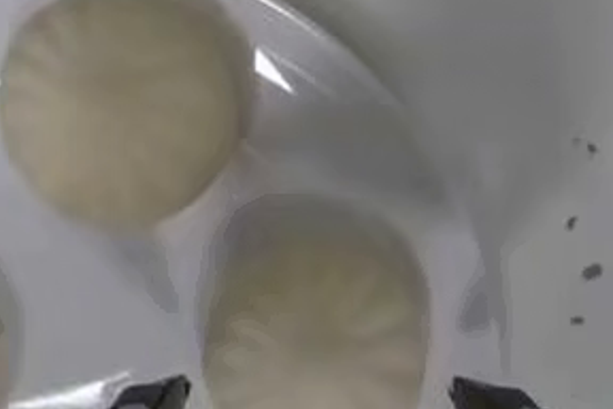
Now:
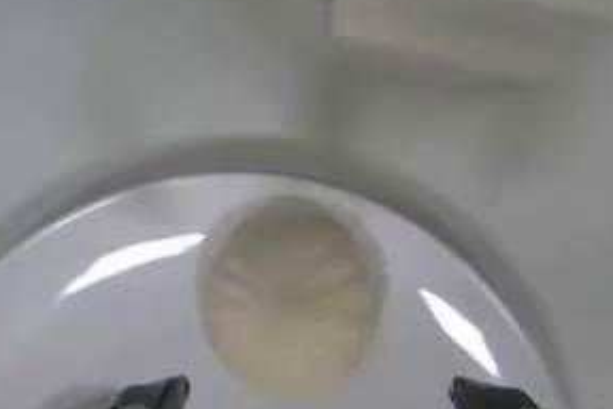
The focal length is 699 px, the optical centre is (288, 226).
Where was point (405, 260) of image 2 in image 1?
[284, 66]
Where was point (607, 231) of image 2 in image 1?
[548, 38]
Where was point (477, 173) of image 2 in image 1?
out of view
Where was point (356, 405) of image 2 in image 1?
[225, 253]
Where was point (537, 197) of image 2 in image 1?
out of view
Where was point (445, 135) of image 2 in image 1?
out of view
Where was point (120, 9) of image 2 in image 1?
out of view
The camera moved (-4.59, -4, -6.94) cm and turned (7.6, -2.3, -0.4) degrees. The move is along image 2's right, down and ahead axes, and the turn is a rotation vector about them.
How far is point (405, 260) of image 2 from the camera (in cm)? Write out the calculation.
Same point in image 1: (284, 66)
Lens distortion: small
Corrected for the turn = (284, 66) rotated by (-7.6, 2.3, 0.4) degrees = (313, 161)
Parallax in y = 161 − 260 = -99 px
Pixels from centre = 161 − 226 = -65 px
Depth = (focal length × move down − pixels from centre × move ahead) ÷ parallax = (699 × (-4) − (-65) × (-6.94)) ÷ (-99) = (-2796 − 451.1) ÷ (-99) = -3247.1 ÷ (-99) = 32.8 cm
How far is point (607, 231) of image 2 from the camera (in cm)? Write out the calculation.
Same point in image 1: (548, 38)
Lens distortion: small
Corrected for the turn = (548, 38) rotated by (-7.6, 2.3, 0.4) degrees = (574, 134)
Parallax in y = 134 − 231 = -97 px
Pixels from centre = 134 − 226 = -92 px
Depth = (focal length × move down − pixels from centre × move ahead) ÷ parallax = (699 × (-4) − (-92) × (-6.94)) ÷ (-97) = (-2796 − 638.48) ÷ (-97) = -3434.48 ÷ (-97) = 35.4 cm
